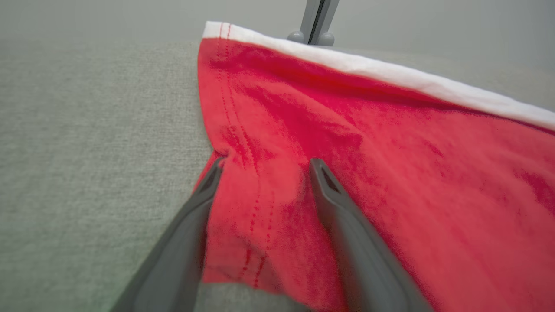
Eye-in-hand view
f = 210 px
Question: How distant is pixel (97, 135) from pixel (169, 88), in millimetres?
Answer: 52mm.

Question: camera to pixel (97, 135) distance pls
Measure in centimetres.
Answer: 11.2cm.

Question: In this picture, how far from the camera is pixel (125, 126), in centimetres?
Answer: 11.8cm.

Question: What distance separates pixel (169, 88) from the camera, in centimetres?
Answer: 14.2cm.

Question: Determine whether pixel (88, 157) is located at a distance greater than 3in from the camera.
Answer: Yes.

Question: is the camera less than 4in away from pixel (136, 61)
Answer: No.

